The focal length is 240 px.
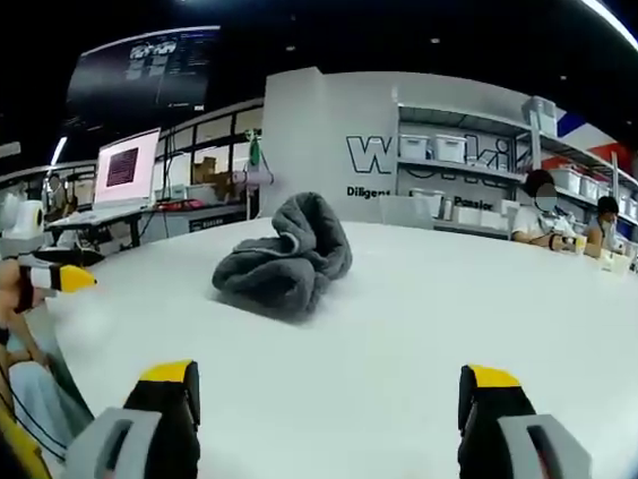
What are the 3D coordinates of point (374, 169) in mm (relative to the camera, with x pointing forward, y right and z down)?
(2709, 659, -844)

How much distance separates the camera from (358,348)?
22.4cm

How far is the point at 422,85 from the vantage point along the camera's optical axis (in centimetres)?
231.4

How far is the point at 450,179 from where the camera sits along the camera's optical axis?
2417 millimetres

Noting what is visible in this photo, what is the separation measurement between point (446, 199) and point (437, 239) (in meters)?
1.582

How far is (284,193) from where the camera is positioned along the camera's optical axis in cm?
297.4

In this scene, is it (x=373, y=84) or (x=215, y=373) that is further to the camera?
(x=373, y=84)

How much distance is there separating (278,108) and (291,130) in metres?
0.386

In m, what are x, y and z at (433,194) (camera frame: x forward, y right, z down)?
(2.137, 1.127, -0.462)

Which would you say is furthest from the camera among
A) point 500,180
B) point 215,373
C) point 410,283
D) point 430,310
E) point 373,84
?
point 373,84

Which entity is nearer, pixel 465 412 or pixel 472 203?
pixel 465 412

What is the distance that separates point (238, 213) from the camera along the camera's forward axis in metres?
2.791

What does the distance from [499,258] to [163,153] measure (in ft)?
19.825

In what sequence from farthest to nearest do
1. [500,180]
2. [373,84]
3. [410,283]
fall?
[373,84]
[500,180]
[410,283]

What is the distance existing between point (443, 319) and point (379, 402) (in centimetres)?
17.1

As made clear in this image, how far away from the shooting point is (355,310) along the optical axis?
305mm

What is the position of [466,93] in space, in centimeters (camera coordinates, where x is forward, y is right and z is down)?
(213.8, 179.5, -187.0)

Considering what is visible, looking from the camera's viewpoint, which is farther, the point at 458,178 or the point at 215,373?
the point at 458,178

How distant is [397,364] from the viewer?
0.636 ft

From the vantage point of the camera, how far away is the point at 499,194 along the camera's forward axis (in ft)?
7.295

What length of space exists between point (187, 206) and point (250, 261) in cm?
238.2

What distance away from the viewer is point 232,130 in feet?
12.392

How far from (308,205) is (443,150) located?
1965 mm
